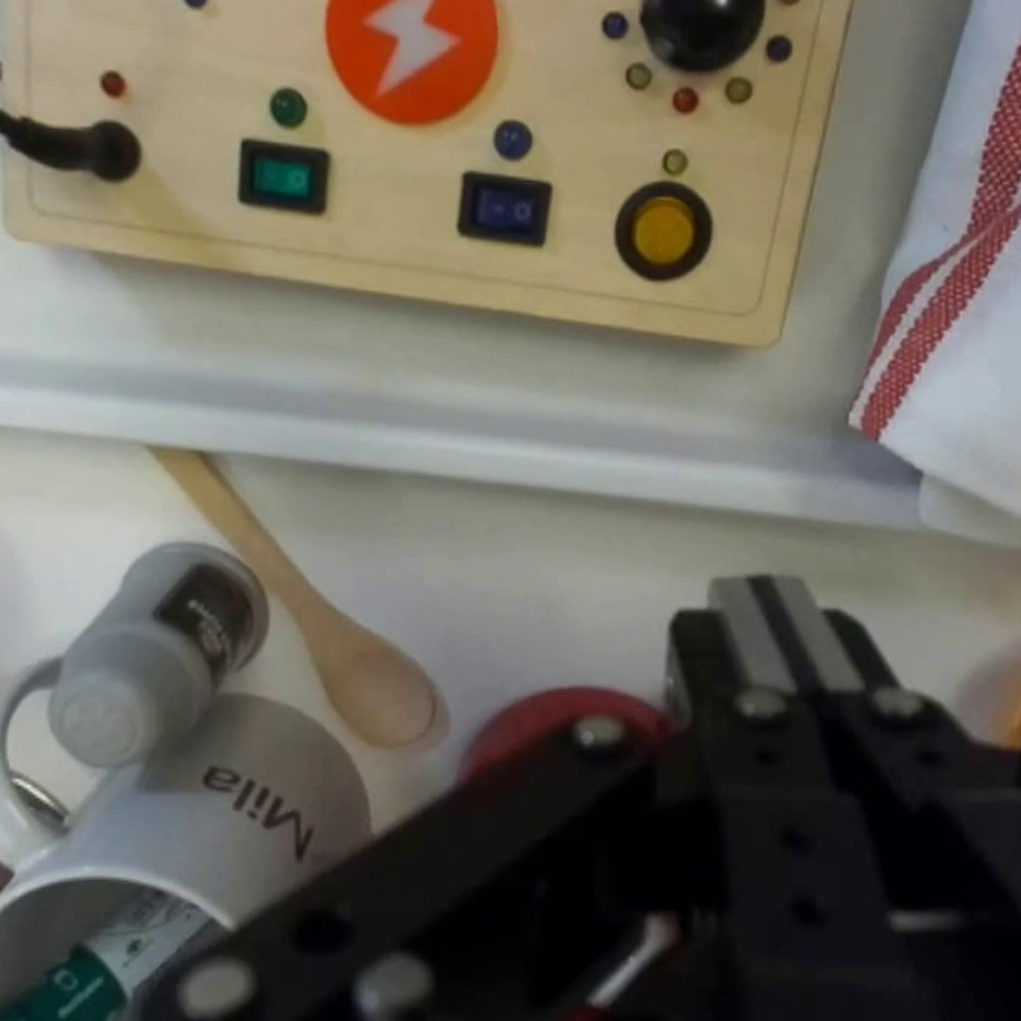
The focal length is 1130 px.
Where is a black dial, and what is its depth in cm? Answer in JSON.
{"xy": [707, 36], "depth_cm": 24.6}
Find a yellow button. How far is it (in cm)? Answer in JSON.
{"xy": [665, 220], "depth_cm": 26.5}
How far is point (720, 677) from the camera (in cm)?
14.5
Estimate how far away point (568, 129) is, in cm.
26.2
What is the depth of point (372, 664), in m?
0.341
